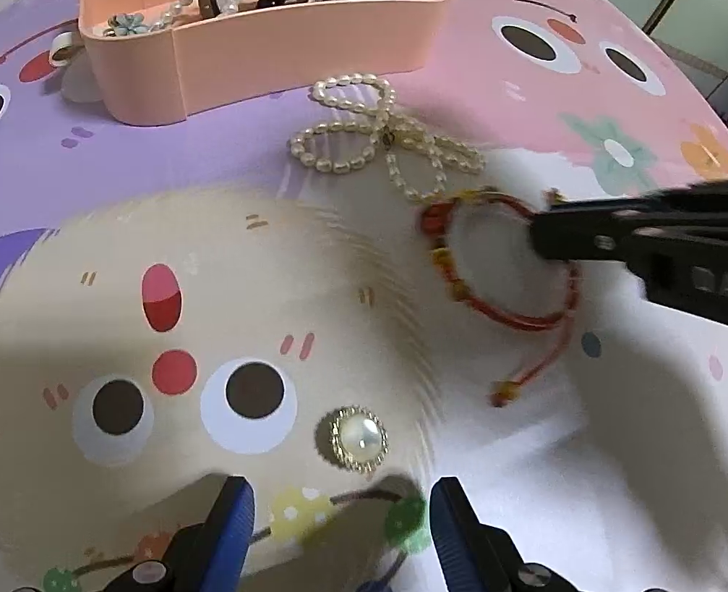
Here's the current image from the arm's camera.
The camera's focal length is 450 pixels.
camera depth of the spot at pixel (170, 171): 15.9 cm
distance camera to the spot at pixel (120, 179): 15.5 cm
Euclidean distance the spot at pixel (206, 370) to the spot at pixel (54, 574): 8.5 cm
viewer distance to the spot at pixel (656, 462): 14.4 cm
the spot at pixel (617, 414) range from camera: 14.9 cm
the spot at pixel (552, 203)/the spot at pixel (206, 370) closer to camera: The spot at pixel (206, 370)
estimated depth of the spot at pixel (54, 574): 9.2 cm
